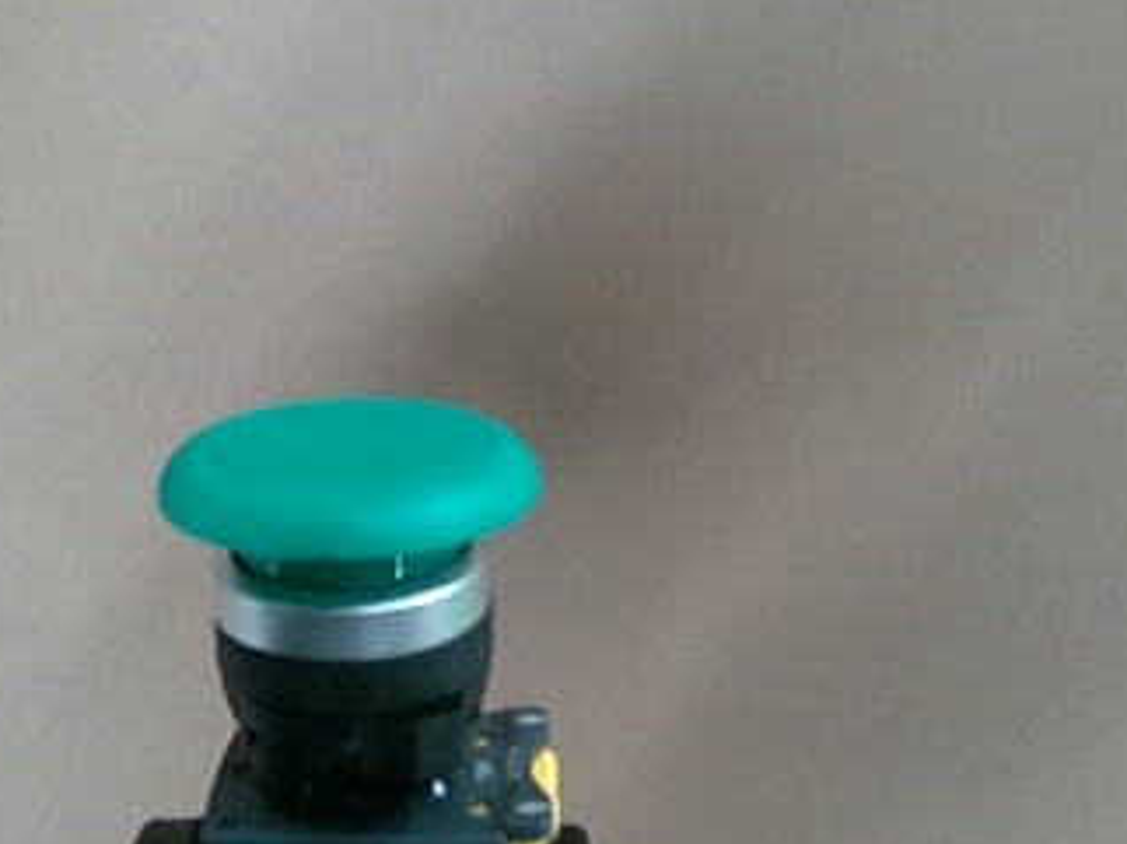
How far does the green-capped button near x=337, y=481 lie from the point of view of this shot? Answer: Its depth is about 132 mm.
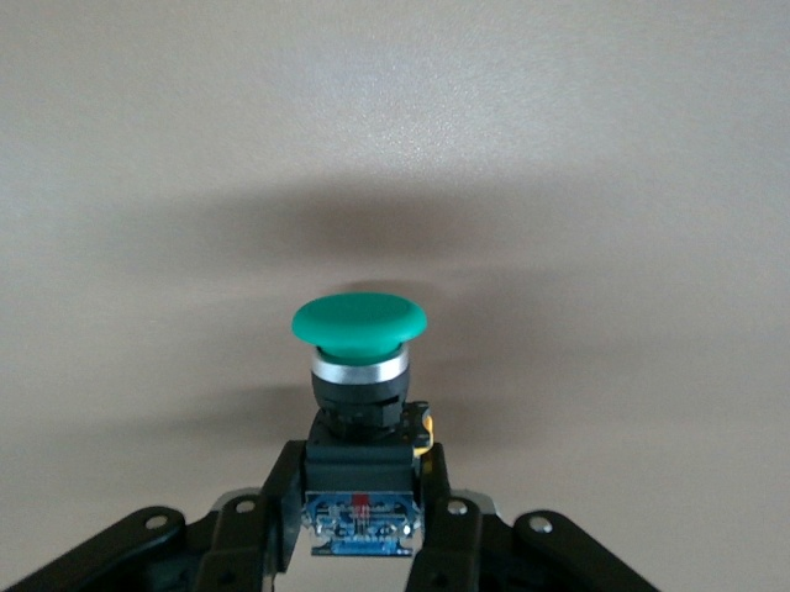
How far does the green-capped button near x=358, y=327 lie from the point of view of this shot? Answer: Its depth is about 129 mm.
